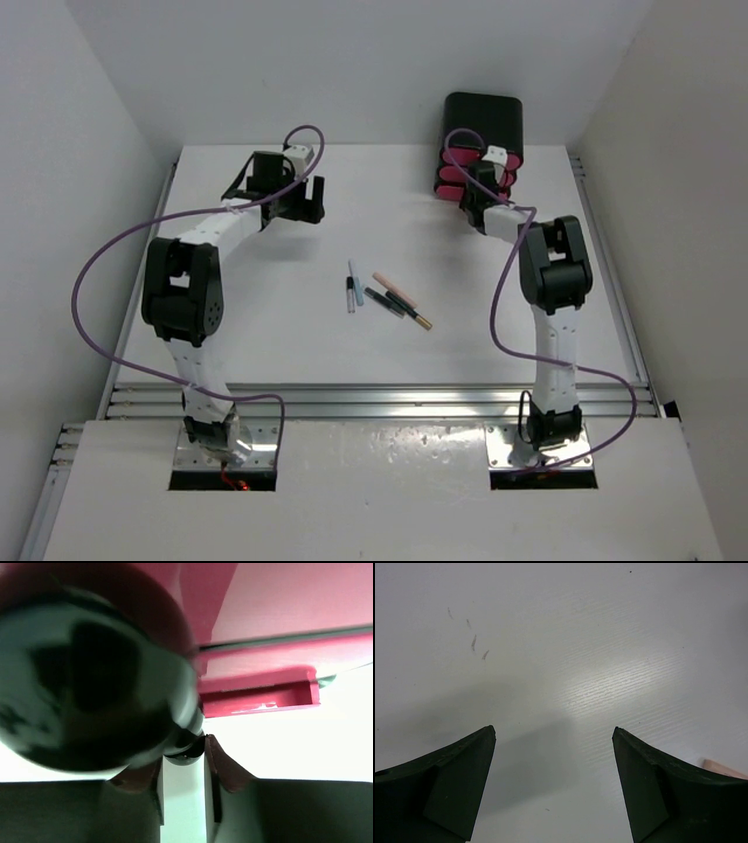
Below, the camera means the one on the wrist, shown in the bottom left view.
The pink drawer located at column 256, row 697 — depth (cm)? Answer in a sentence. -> Measured from the camera, the pink drawer located at column 256, row 697 is 15.5 cm away.
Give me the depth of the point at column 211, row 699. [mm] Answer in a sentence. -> From where the picture was taken, the point at column 211, row 699 is about 150 mm away.
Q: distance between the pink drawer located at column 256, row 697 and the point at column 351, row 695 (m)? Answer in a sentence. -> The vector from the pink drawer located at column 256, row 697 to the point at column 351, row 695 has a length of 0.085 m.
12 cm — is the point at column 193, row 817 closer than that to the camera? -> No
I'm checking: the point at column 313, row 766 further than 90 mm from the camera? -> Yes
